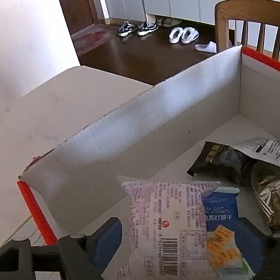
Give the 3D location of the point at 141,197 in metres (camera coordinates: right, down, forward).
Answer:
(0.000, 0.041, 0.184)

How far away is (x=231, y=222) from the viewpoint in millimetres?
198

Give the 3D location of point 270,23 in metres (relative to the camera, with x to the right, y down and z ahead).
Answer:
(0.364, -0.350, 0.640)

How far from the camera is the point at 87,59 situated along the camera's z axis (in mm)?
2275

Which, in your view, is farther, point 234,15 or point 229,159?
point 234,15

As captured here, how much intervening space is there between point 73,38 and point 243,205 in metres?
2.864

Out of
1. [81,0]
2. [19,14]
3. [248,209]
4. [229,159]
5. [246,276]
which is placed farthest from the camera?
[81,0]

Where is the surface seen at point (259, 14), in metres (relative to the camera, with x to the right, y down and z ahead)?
(0.332, -0.379, 0.643)

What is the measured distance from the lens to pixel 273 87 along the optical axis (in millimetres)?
265

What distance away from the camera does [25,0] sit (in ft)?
3.071

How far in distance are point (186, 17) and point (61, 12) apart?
131.2 centimetres

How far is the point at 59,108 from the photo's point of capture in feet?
1.479

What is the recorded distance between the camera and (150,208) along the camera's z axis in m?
0.175

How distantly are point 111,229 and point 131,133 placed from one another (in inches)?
5.27

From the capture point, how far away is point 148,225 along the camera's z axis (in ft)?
0.550

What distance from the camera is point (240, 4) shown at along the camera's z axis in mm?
657

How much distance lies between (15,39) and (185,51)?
4.652 feet

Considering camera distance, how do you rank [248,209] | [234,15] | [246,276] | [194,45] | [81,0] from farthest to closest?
1. [81,0]
2. [194,45]
3. [234,15]
4. [248,209]
5. [246,276]

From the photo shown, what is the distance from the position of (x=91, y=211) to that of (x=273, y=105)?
24.0 cm

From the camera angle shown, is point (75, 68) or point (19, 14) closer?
point (75, 68)

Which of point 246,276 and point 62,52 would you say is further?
point 62,52

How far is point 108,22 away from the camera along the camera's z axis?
2803 millimetres

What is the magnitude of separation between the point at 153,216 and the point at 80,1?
10.009ft
